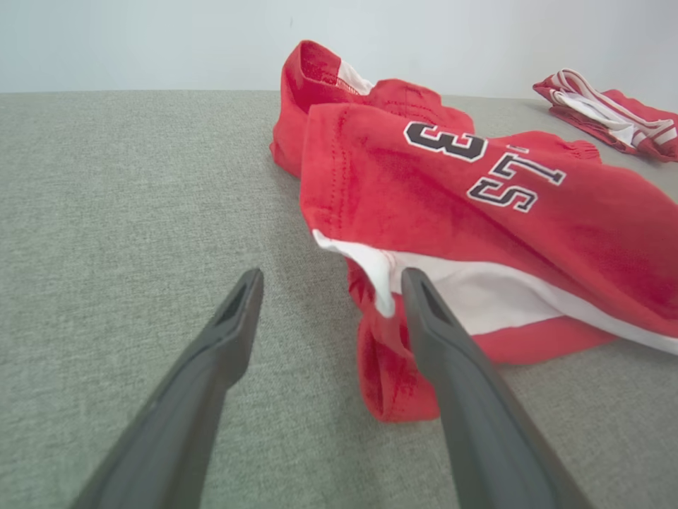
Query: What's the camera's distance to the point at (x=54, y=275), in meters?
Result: Roughly 0.139 meters.
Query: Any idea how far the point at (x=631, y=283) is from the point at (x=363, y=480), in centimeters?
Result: Roughly 14.9 centimeters.
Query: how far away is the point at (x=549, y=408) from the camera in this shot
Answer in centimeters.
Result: Roughly 14.6 centimeters.
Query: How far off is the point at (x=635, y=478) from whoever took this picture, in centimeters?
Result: Roughly 13.3 centimeters.
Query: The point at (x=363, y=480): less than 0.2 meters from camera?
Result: Yes.
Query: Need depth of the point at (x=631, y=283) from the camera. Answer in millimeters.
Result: Roughly 156 millimeters.
